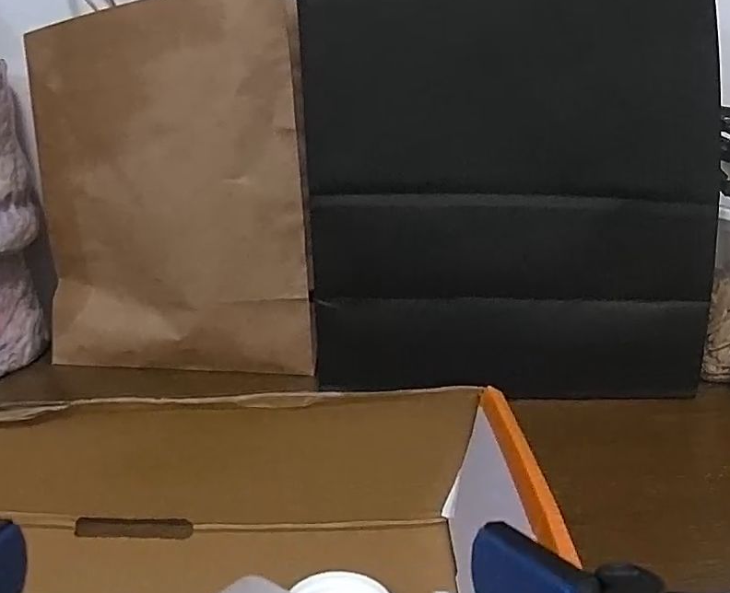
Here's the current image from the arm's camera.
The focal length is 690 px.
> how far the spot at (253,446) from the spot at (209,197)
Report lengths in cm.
21.5 centimeters.
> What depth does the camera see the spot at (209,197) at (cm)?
45.2 centimeters.
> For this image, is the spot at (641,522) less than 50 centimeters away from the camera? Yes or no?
Yes.
